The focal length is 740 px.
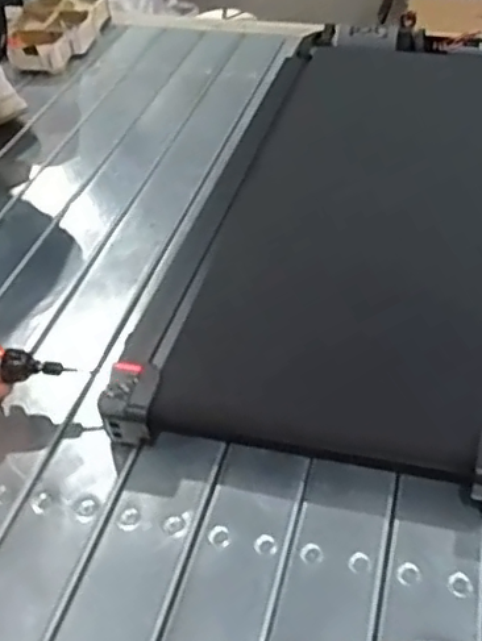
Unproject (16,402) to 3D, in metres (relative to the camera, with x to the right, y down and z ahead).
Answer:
(-0.283, 0.102, 0.957)

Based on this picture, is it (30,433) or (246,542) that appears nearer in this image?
(246,542)

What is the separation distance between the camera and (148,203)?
1268 millimetres

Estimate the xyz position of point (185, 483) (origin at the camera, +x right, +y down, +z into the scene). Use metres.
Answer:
(-0.062, 0.184, 0.845)

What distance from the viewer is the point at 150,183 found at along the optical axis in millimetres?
1337

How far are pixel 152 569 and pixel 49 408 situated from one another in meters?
0.275

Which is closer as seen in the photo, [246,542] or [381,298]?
[246,542]

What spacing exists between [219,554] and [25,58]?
131.4 centimetres

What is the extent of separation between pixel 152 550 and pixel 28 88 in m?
1.232

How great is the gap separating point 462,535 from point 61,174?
3.292ft

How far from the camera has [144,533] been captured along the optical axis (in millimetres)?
799

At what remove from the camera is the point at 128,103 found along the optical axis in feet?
5.291

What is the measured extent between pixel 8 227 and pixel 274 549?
0.725 meters

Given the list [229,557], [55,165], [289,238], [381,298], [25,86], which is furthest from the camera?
[25,86]

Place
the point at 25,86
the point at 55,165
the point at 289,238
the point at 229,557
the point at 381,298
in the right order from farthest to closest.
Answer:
the point at 25,86 > the point at 55,165 > the point at 289,238 > the point at 381,298 > the point at 229,557

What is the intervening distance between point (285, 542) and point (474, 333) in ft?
1.188

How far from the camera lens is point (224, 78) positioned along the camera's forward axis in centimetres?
165.0

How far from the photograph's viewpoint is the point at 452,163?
1158mm

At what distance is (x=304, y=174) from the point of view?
1.216 metres

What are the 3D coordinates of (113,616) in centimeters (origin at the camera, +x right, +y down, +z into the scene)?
(-12.1, 28.3, 72.5)

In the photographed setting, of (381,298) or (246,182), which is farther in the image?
(246,182)

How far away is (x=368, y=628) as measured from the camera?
0.708m

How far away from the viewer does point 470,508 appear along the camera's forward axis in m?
0.786
